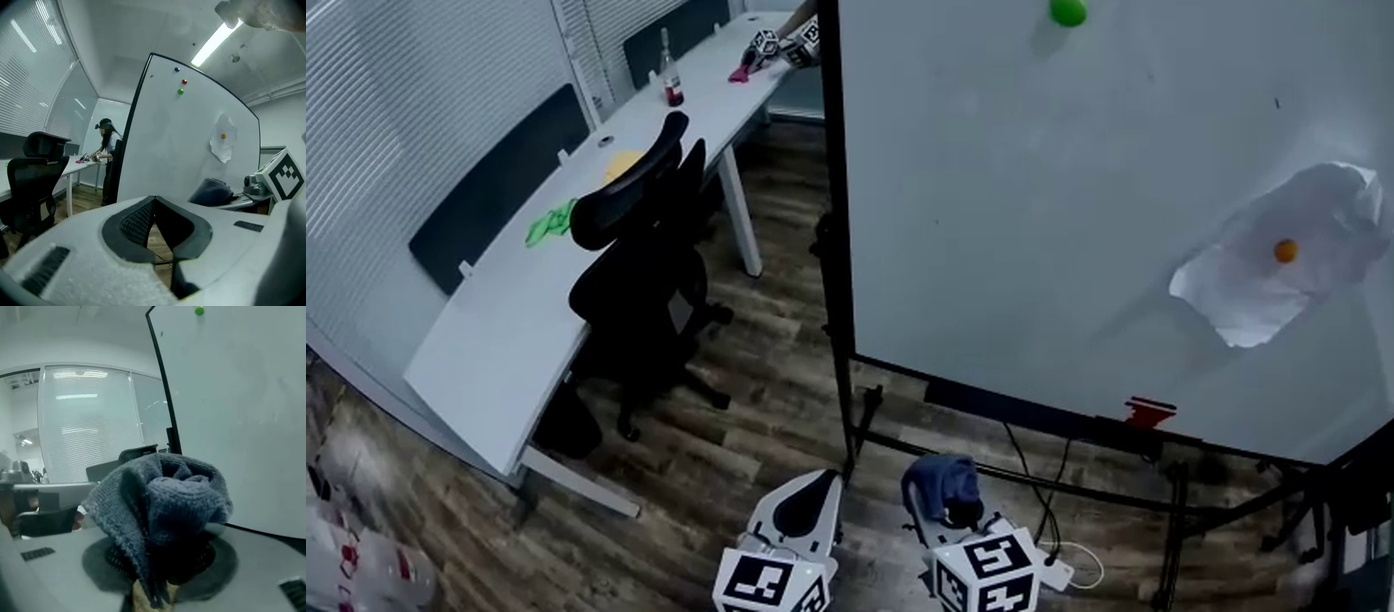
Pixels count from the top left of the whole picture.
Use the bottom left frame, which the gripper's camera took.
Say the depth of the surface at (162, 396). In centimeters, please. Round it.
205cm
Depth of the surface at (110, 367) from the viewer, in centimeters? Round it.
143cm
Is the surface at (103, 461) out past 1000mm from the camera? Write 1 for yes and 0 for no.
1
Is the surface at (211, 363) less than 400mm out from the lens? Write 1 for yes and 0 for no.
1
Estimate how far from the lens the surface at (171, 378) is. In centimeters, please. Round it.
32cm
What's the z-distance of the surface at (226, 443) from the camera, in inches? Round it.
9in
